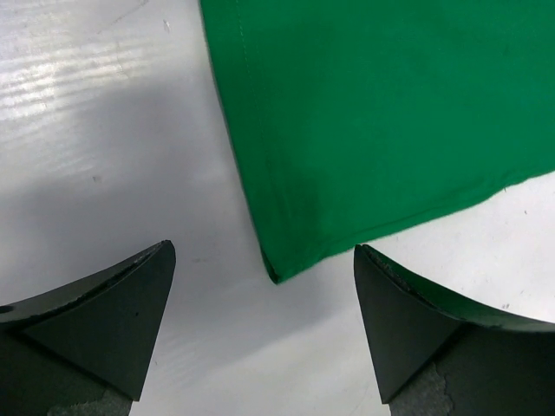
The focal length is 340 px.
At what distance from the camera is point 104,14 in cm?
12.0

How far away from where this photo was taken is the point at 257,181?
160 mm

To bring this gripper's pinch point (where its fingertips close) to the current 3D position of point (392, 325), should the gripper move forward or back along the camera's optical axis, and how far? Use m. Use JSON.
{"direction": "back", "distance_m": 0.047}

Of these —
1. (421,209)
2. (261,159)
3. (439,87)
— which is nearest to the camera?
(261,159)

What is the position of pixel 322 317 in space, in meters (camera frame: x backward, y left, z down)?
(-0.202, -0.027, 0.064)

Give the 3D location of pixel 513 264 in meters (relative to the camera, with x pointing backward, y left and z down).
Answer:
(-0.271, -0.191, 0.044)

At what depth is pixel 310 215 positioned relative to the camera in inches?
6.98

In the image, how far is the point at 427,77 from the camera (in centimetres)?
18.0

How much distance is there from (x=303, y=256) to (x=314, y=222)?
0.019m

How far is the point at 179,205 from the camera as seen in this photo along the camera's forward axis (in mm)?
150

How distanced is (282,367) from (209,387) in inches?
1.72

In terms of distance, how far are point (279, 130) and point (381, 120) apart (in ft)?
0.188

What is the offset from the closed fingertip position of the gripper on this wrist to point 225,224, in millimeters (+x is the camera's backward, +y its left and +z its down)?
(-12, 18, -11)

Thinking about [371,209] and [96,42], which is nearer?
[96,42]

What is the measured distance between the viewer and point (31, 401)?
68 millimetres

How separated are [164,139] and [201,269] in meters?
0.063

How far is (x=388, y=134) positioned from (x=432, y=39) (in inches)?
2.09

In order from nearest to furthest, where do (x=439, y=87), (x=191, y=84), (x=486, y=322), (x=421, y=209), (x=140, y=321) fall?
1. (x=486, y=322)
2. (x=140, y=321)
3. (x=191, y=84)
4. (x=439, y=87)
5. (x=421, y=209)

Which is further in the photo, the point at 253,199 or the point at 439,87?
the point at 439,87

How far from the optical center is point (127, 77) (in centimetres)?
12.8

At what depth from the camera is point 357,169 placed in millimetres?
181

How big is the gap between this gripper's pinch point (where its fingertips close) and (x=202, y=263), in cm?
3.2

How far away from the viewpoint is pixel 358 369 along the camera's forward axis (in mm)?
229

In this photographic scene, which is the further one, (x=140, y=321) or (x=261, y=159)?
(x=261, y=159)

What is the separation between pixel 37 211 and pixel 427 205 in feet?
0.659

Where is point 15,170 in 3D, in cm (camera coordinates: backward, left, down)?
(-12.2, 9.5, -1.4)

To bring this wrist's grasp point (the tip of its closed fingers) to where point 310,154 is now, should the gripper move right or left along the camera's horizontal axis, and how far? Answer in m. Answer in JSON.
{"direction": "right", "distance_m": 0.023}
